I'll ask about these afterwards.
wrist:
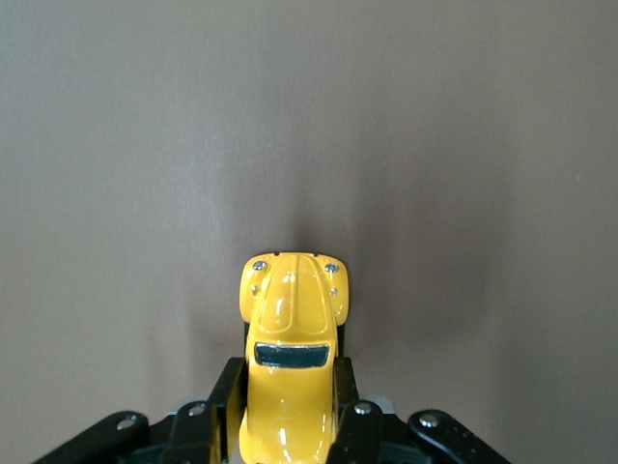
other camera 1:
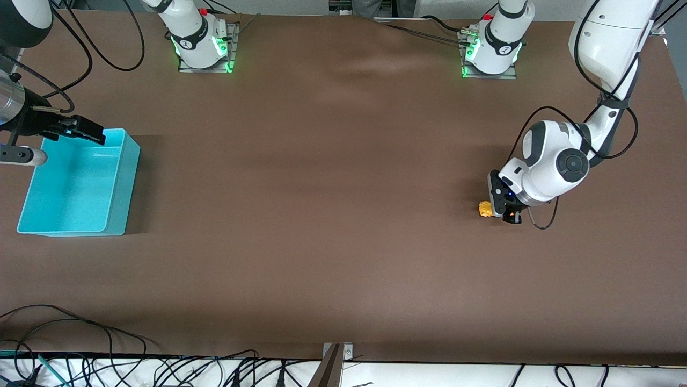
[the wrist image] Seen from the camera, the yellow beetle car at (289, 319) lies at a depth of 151mm.
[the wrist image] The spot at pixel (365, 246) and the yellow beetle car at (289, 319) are 48mm apart.
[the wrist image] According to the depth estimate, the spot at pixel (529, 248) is 171mm from the camera.
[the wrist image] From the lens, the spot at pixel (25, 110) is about 163mm away.
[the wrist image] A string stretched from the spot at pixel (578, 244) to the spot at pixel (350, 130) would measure 118mm.
